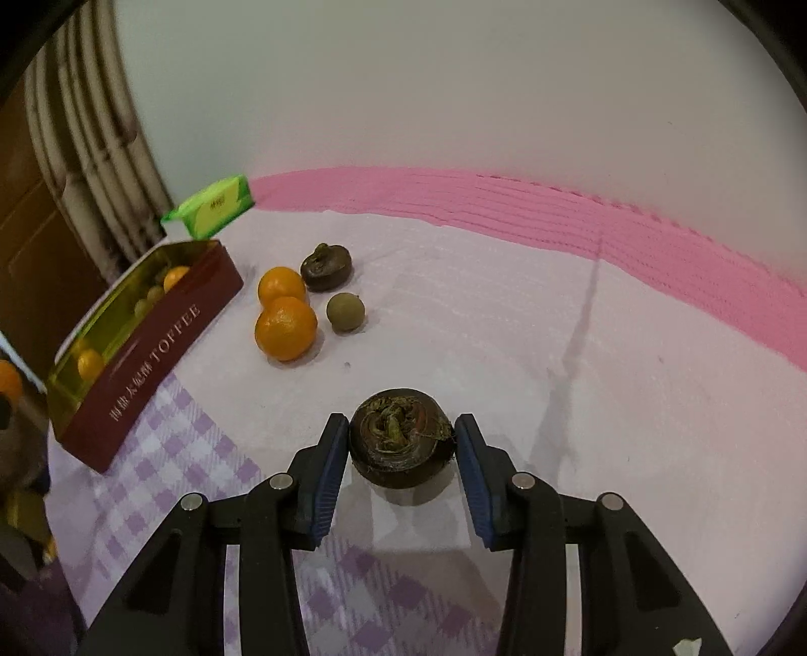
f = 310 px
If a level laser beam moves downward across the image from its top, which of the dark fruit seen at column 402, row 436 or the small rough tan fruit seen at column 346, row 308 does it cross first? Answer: The small rough tan fruit.
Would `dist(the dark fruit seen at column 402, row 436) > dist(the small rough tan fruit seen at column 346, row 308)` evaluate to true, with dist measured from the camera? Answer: No.
